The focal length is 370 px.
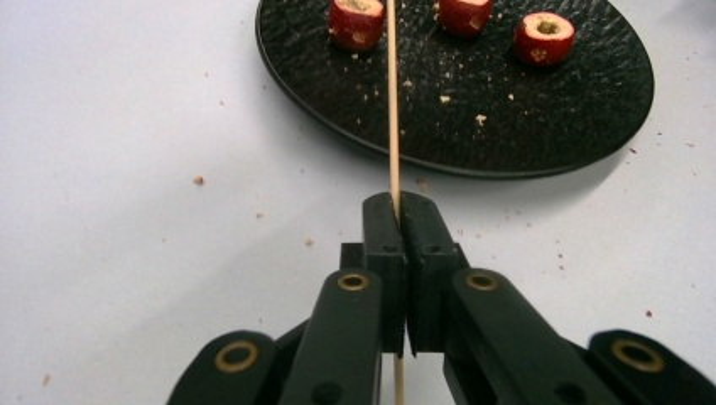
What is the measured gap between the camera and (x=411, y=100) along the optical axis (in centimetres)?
17.8

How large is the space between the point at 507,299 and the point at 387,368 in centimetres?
6.3

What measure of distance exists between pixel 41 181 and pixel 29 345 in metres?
0.069

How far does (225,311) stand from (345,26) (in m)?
0.142

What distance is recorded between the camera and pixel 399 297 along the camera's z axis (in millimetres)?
78

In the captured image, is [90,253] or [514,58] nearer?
[90,253]

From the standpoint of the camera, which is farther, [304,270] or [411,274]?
[304,270]

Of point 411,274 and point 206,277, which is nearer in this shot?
point 411,274

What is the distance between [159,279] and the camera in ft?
0.440

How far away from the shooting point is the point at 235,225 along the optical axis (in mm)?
148

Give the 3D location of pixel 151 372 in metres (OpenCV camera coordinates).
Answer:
(-0.067, 0.055, 0.118)

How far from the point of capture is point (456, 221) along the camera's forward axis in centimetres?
15.6

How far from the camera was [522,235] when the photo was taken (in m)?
0.155

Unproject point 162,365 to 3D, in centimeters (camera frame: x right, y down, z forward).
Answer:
(-6.4, 5.3, 11.9)

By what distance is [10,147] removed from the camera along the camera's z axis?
16.0 centimetres

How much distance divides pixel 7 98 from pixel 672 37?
1.282 ft

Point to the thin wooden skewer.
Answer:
[392, 102]

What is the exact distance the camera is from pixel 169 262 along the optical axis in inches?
5.42
